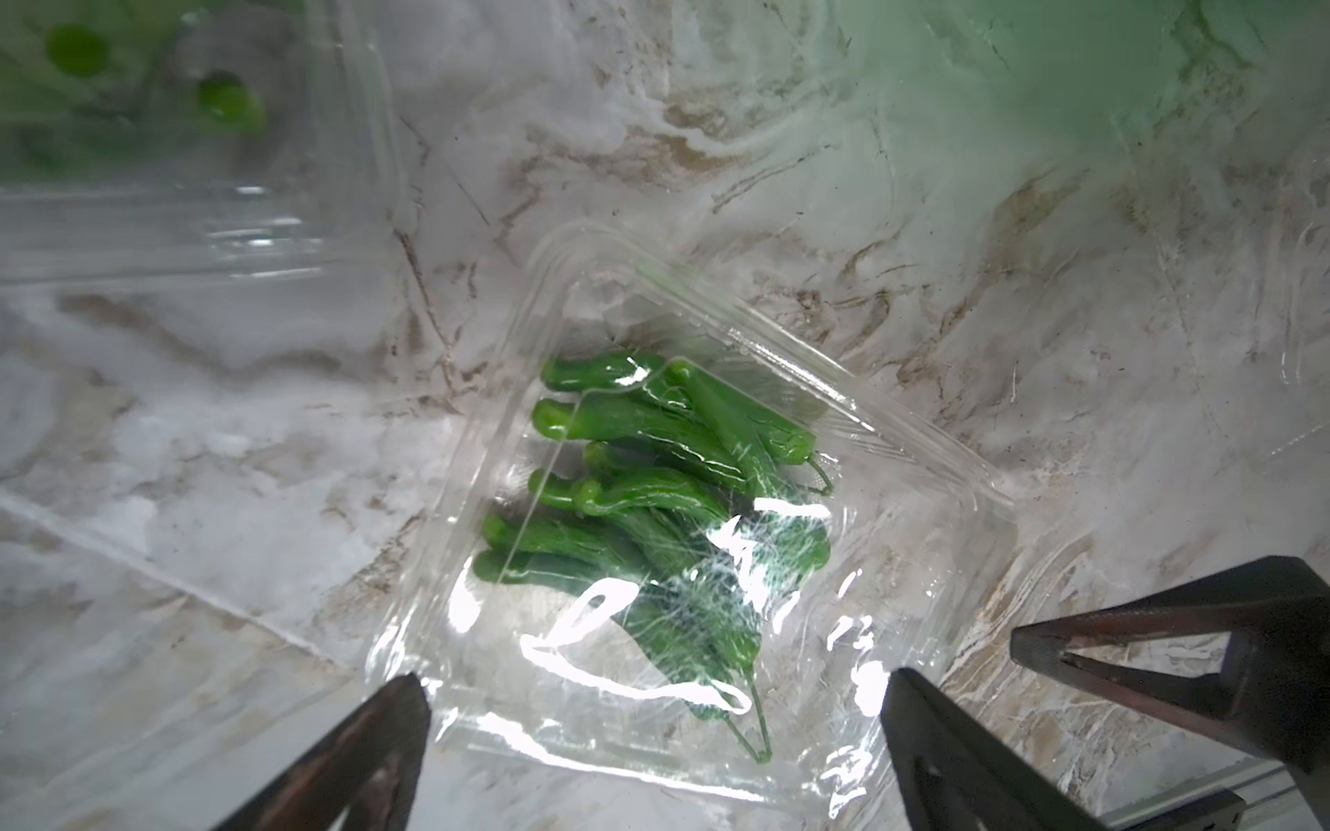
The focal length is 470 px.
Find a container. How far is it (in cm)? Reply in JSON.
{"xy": [547, 687], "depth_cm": 19.8}
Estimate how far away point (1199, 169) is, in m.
0.23
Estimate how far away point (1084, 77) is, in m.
0.20
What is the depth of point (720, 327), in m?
0.18
